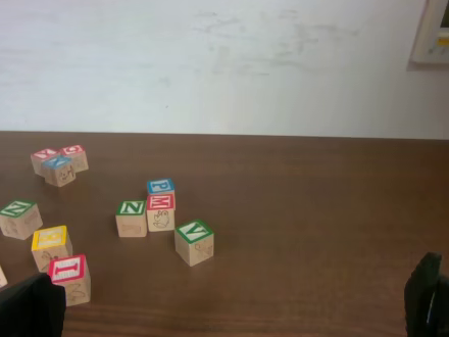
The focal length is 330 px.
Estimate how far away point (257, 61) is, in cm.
56.8
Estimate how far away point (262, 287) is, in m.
0.312
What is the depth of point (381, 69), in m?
0.578
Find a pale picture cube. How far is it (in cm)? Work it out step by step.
Location: (17, 218)
Opposite edges: (12, 201), (27, 237)
Span in pixels = √((27 − 12)² + (237 − 201)²) = 39 px
Physical span ≈ 4.3 cm
Distance = focal length × physical span / span in pixels = 330 × 4.3 / 39 = 36.4 cm
